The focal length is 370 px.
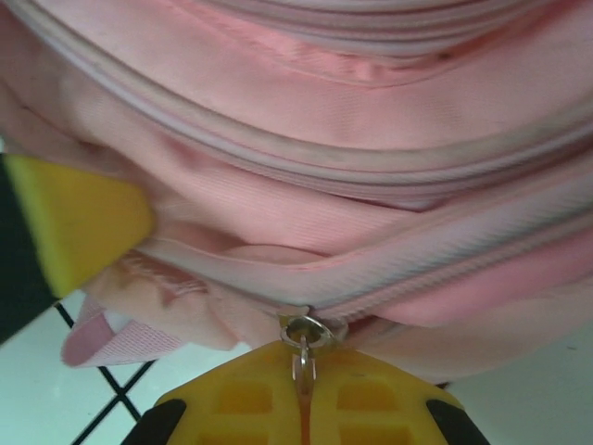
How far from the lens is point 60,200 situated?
0.090m

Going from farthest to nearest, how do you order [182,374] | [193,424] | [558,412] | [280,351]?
1. [182,374]
2. [558,412]
3. [280,351]
4. [193,424]

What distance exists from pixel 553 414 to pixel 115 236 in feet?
0.546

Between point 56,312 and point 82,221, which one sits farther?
point 56,312

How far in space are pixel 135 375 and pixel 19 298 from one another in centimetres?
11.4

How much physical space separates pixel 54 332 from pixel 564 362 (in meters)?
0.239

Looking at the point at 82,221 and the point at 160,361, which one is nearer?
the point at 82,221

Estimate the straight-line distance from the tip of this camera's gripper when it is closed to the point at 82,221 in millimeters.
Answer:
67

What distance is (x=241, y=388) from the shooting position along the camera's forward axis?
7.0 centimetres

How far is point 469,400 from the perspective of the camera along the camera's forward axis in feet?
0.472

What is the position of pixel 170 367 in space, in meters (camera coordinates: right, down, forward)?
(-0.060, 0.068, 0.175)

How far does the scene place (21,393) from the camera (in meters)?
0.190

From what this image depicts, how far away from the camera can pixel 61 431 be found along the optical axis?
0.591ft

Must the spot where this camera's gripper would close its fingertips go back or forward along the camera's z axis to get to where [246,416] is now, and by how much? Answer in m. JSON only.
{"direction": "back", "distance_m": 0.034}

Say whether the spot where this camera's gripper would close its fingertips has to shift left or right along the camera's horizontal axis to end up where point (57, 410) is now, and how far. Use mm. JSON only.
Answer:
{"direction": "left", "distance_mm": 123}

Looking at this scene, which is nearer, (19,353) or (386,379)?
(386,379)

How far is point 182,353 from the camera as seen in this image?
17.5cm

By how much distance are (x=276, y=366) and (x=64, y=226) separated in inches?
2.43

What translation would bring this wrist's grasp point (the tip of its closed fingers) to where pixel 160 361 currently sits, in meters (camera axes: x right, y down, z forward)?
(-0.068, 0.031, 0.083)

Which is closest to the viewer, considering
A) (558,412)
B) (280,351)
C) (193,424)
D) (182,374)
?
(193,424)

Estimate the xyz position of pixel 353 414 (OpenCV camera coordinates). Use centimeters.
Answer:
(0.9, 3.1, 5.9)

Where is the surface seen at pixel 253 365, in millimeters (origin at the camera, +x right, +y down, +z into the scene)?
(-9, 29, 76)

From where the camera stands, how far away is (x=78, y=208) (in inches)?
3.67

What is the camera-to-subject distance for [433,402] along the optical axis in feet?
0.201

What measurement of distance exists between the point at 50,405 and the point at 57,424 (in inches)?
0.40

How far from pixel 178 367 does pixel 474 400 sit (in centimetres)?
13.1

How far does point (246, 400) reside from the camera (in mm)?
72
